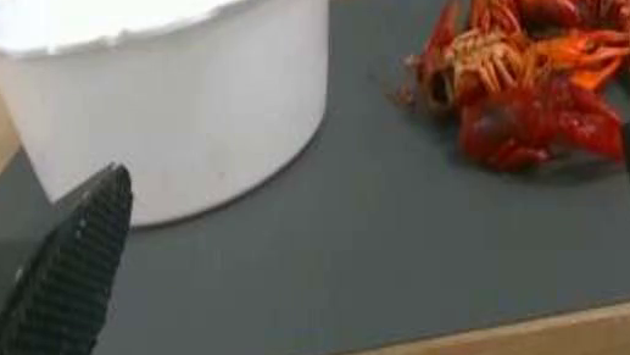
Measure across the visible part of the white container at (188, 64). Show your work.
Real size ≈ 17.9 cm
Edges: (15, 122), (327, 18)
Size in pixels = √((327 − 15)² + (122 − 18)²) = 329 px
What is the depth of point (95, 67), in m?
0.294
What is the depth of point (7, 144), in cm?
44.1
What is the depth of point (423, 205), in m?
0.317
